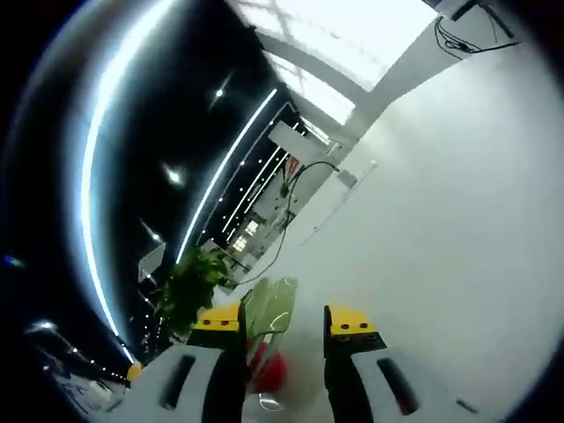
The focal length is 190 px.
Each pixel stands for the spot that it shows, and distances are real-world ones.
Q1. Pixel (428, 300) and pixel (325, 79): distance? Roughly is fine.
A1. It comes to 9 feet.

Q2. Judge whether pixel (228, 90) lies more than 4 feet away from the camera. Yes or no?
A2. yes

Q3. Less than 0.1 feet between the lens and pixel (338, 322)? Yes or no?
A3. no

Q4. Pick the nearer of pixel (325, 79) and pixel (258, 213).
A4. Pixel (325, 79) is in front.

